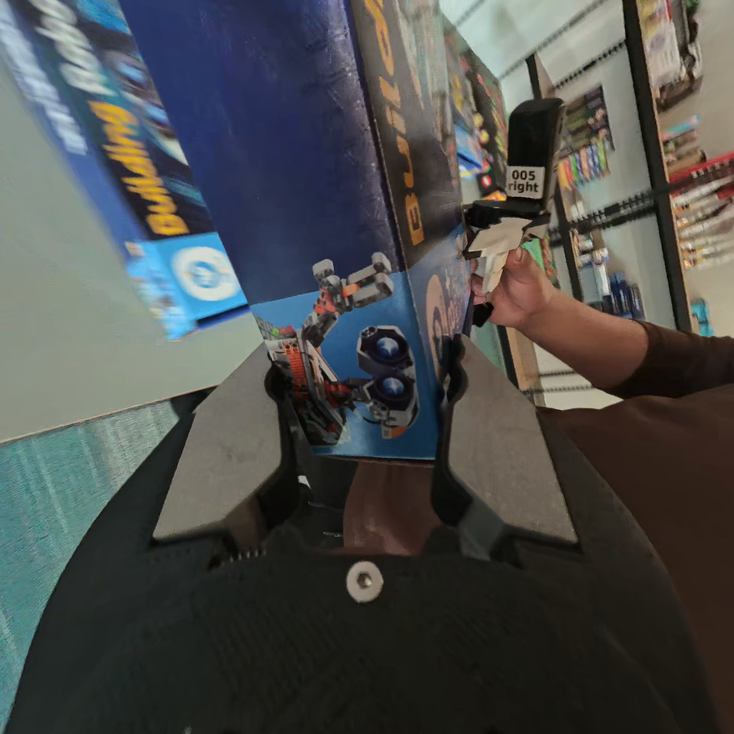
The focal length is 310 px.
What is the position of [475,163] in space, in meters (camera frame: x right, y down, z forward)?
(0.280, -0.524, 0.793)

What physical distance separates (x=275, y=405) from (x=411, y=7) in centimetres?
14.9

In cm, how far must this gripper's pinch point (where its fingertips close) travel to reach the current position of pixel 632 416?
29.5

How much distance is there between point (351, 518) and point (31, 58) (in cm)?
42.7

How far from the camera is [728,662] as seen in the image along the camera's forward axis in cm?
13.6

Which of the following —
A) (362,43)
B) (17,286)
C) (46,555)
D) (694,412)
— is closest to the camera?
(362,43)

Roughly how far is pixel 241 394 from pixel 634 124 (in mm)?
3557

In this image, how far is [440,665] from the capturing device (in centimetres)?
4.2

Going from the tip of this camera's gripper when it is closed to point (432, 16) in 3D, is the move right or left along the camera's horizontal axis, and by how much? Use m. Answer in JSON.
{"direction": "right", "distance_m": 0.031}

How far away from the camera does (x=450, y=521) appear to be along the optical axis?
0.243ft

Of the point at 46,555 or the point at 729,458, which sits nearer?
the point at 729,458

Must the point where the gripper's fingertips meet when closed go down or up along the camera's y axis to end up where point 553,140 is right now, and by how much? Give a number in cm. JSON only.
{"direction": "up", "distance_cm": 19.3}

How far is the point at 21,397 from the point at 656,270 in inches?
135.85

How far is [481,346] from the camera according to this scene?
245.2cm

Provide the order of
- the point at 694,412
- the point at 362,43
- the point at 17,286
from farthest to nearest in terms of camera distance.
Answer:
the point at 694,412, the point at 17,286, the point at 362,43

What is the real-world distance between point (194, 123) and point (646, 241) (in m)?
3.380

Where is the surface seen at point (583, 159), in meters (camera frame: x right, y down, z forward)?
(1.502, -1.438, 2.136)

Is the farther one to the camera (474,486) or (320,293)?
(320,293)

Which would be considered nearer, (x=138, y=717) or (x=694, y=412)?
(x=138, y=717)

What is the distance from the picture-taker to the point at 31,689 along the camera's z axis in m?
0.042

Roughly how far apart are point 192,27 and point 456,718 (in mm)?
131

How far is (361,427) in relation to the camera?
109 mm

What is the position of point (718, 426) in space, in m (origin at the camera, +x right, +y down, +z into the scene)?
(0.283, 0.048, 0.248)

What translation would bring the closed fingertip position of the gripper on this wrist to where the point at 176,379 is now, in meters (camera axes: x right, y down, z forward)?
(-0.168, 0.026, 0.119)

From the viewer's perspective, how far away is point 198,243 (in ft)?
0.810

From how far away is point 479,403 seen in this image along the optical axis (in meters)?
0.093

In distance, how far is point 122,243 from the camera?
0.242 meters
